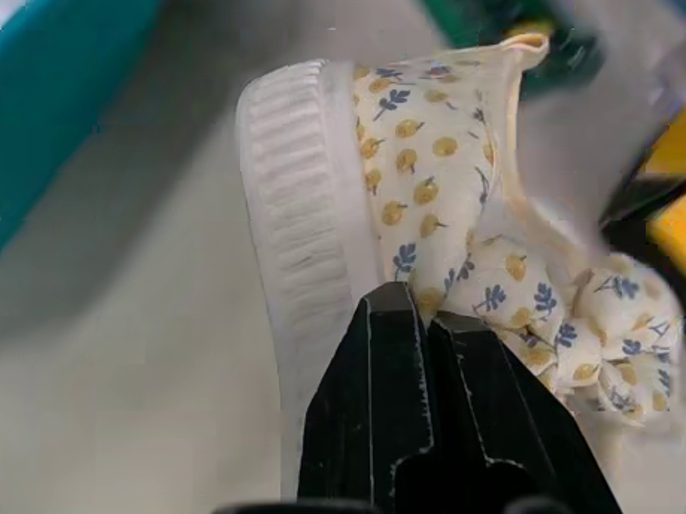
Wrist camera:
**Question:** What distance separates the cream shoe at pixel (398, 188) from the camera?
**Answer:** Depth: 121 mm.

**Question:** What's the z-distance of the spot at (616, 386) from the camera?
**Answer:** About 119 mm from the camera.

**Question:** Which of these is closer to the viewer: the spot at (236, 383) or the spot at (272, 151)?
**Answer:** The spot at (272, 151) is closest.

